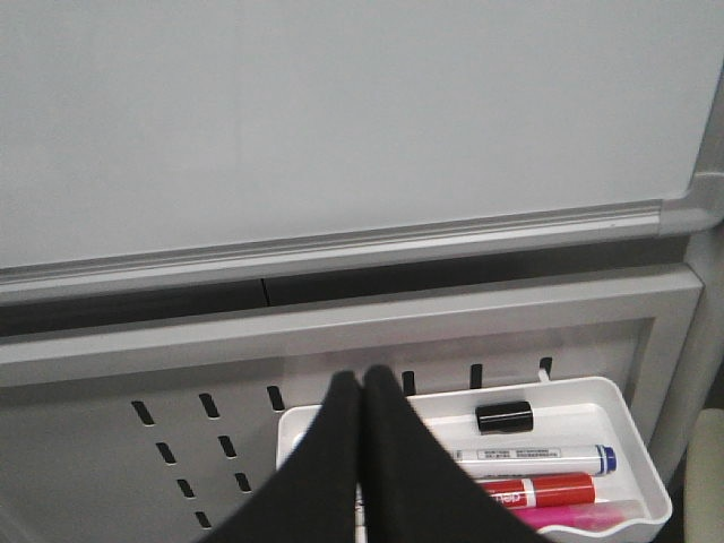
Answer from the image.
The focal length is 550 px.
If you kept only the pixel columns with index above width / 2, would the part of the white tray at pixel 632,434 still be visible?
yes
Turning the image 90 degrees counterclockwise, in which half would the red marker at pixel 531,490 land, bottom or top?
top
